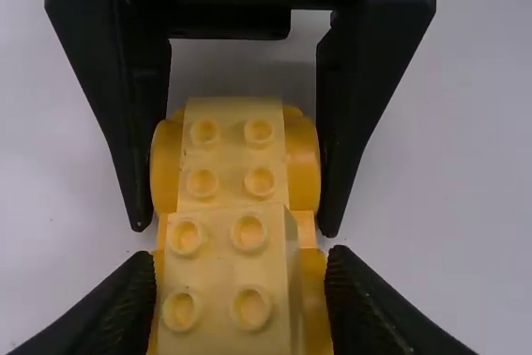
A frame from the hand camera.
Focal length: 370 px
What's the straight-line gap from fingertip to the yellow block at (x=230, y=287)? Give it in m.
0.007 meters.
